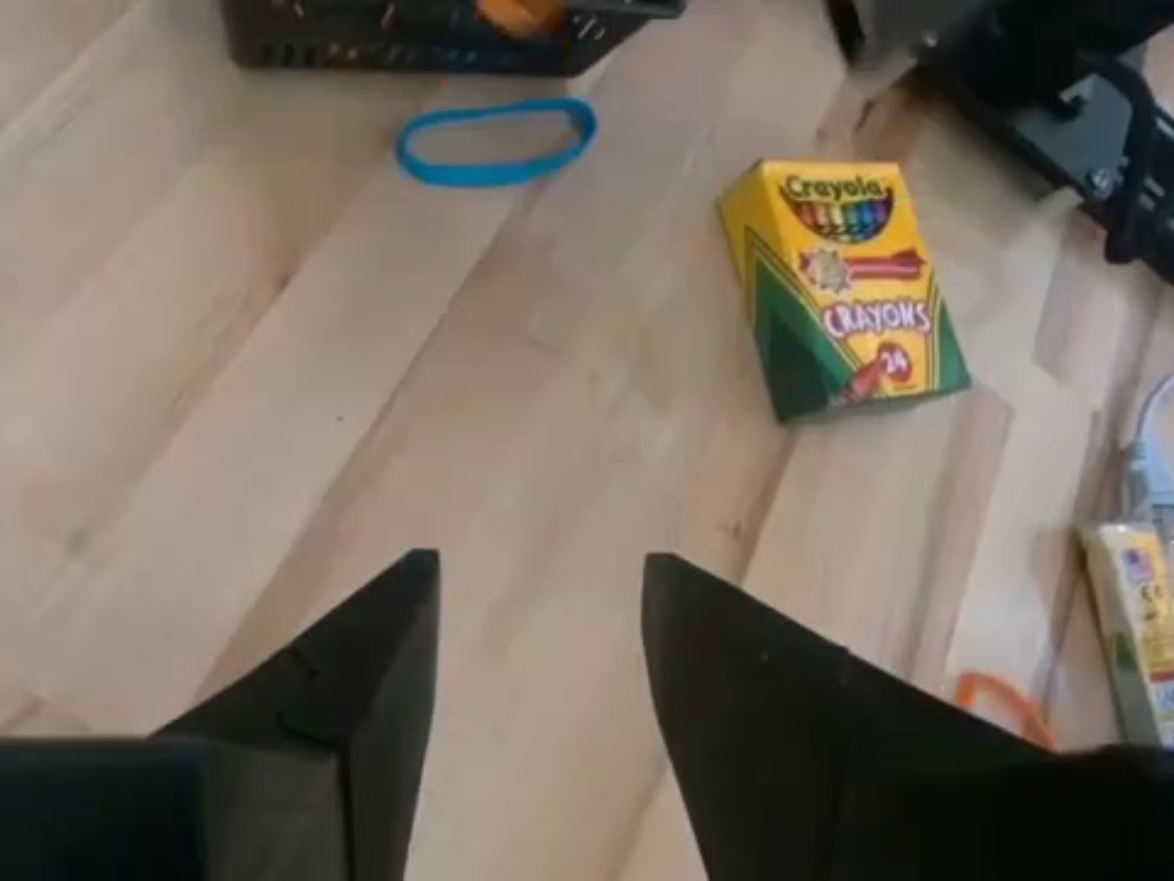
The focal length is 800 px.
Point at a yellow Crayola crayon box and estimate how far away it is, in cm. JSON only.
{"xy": [854, 331], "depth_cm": 28.8}
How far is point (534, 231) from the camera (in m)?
0.286
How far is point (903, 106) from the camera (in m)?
0.368
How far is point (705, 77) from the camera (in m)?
0.331
